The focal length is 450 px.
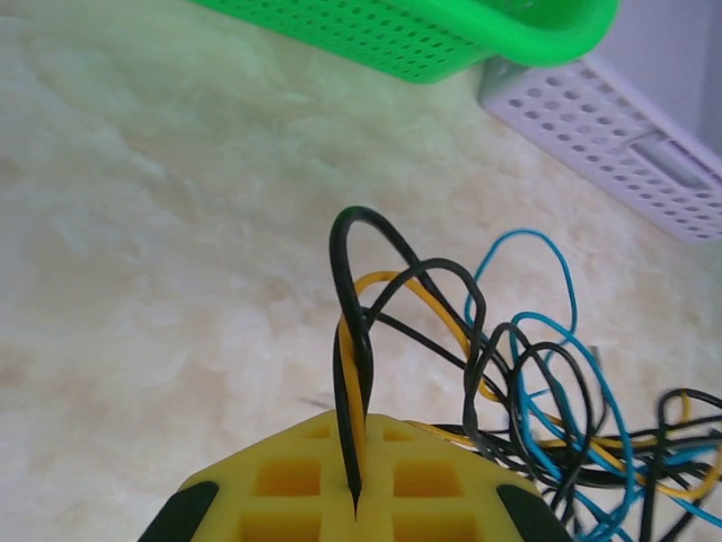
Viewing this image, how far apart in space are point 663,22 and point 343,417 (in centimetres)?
51.3

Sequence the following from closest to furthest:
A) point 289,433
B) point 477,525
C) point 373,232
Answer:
point 477,525, point 289,433, point 373,232

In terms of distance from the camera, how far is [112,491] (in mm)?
182

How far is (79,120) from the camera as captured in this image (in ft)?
0.639

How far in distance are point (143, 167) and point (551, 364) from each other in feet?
0.886

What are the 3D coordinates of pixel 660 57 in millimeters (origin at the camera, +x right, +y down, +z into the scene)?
(279, -197, 398)

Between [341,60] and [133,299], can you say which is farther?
[341,60]

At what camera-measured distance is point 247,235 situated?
220mm

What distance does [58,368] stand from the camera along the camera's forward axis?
0.589 feet

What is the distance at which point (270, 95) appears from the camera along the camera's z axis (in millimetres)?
235

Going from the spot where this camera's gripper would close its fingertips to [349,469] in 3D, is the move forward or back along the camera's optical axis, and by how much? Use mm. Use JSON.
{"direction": "back", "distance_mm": 27}

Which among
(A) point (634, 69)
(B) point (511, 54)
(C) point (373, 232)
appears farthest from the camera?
(A) point (634, 69)

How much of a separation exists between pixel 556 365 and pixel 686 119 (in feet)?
0.934

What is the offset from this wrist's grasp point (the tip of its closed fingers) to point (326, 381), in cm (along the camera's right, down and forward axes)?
(-1.5, 2.0, 13.3)

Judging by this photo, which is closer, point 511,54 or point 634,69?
point 511,54

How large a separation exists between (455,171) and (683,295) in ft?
0.804

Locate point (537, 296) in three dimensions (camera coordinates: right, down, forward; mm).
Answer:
(124, 15, 298)

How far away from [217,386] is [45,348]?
7.1 cm

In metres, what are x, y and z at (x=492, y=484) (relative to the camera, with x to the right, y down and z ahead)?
(0.020, 0.031, 0.065)

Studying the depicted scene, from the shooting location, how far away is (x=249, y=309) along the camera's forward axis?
21.6cm

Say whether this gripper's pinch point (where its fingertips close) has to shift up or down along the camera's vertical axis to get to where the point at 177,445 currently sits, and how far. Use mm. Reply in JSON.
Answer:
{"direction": "down", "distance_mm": 41}

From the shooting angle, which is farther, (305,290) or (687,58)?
(687,58)

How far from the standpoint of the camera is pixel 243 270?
21.7 cm

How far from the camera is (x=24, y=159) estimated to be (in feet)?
0.604

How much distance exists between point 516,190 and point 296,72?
0.536 ft

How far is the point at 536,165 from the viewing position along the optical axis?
0.314m

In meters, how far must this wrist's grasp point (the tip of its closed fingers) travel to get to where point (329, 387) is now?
0.136
